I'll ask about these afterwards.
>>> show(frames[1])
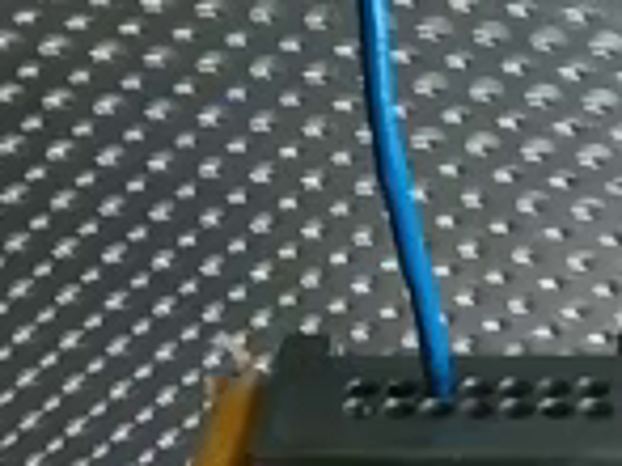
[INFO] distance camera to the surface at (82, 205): 50.4 centimeters
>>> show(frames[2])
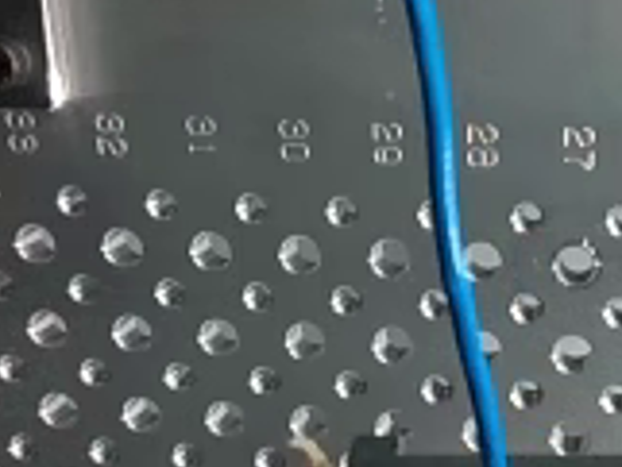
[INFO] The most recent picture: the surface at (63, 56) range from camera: 25.9 centimeters
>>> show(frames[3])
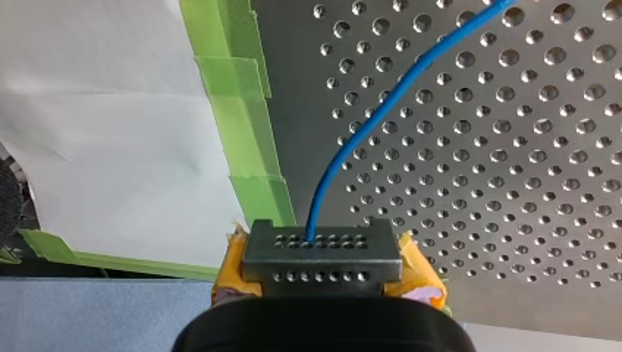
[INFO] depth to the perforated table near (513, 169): 26.4 centimeters
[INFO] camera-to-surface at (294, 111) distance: 27.4 centimeters
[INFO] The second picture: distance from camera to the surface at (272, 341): 26.5 centimeters
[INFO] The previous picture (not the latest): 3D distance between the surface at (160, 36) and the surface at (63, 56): 2.1 centimeters
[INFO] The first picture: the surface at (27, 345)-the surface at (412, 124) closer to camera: The surface at (412, 124)
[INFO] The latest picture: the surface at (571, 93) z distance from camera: 22.1 centimeters
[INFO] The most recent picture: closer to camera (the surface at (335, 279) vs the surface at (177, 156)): The surface at (335, 279)
